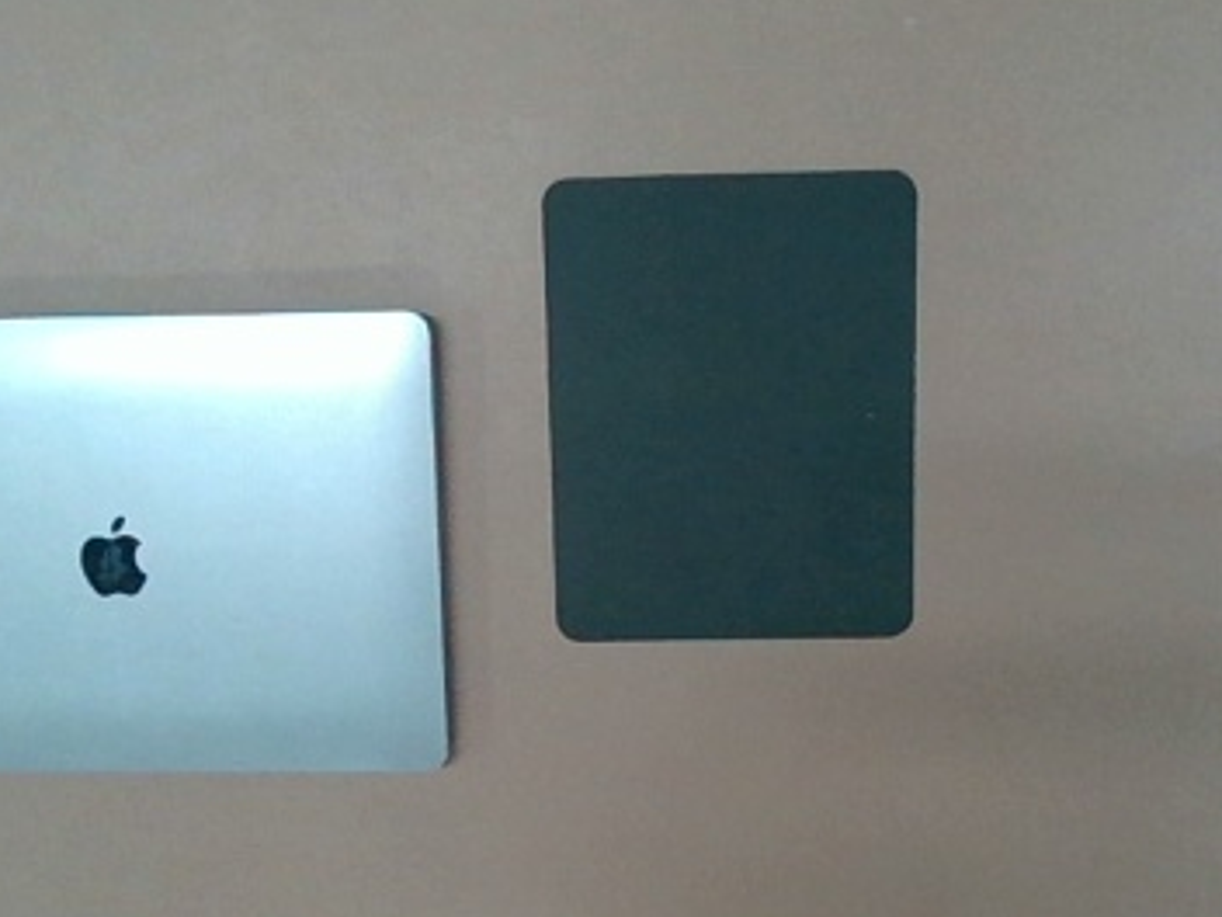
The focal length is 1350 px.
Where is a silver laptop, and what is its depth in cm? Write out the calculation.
Position in the image: (88, 540)
Opposite edges: (102, 317), (109, 768)
Size in the image = √((109 - 102)² + (768 - 317)²) = 451 px
True size ≈ 21.1 cm
Distance = focal length × true size / size in the image = 1350 × 21.1 / 451 = 63.2 cm
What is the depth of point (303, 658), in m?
0.623
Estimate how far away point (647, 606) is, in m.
0.624
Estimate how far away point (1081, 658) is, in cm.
62.4
